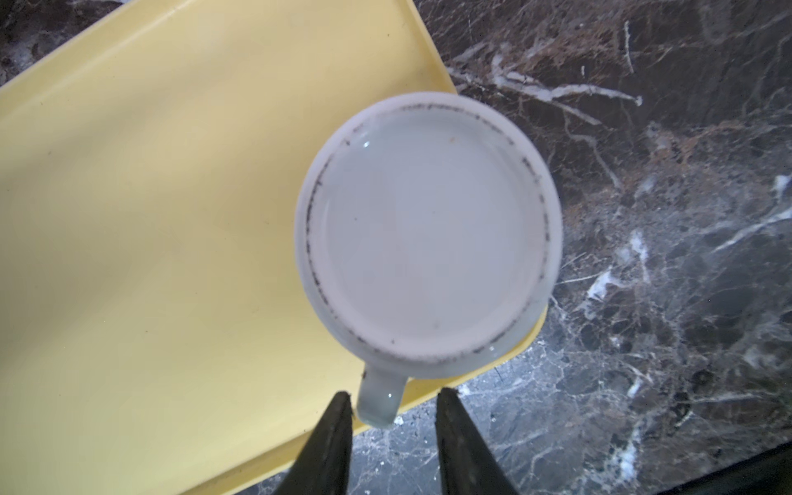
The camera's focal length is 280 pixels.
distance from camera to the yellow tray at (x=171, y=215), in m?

Approximately 0.174 m

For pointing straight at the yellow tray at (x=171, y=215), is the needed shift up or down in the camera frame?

Up

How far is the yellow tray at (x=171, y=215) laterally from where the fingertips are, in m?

Left: 0.139 m

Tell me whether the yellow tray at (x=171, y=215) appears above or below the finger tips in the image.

Above

